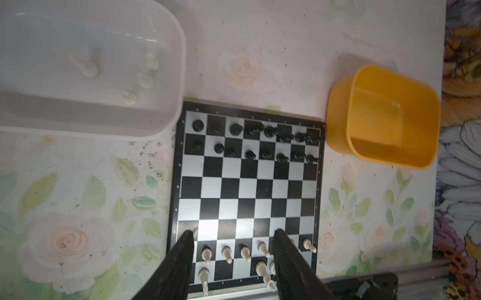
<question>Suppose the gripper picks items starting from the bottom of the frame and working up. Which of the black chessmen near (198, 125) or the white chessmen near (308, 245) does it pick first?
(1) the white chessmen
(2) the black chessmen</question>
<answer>1</answer>
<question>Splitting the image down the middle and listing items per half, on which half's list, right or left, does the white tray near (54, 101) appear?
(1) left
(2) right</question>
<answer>1</answer>
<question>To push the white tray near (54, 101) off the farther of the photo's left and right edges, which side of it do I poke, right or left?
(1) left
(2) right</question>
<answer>1</answer>
